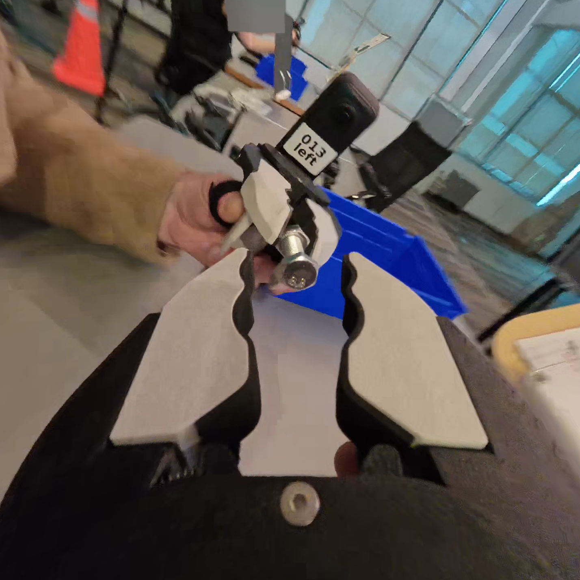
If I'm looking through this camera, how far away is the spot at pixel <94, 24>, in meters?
2.057 meters.
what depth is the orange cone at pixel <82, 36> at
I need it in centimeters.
206.4 centimeters.
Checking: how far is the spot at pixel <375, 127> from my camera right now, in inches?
185.8 inches.
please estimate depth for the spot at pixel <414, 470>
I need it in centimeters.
6.7 centimeters.
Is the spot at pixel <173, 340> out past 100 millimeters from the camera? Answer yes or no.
No.
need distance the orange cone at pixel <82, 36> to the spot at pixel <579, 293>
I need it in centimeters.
297.2 centimeters.
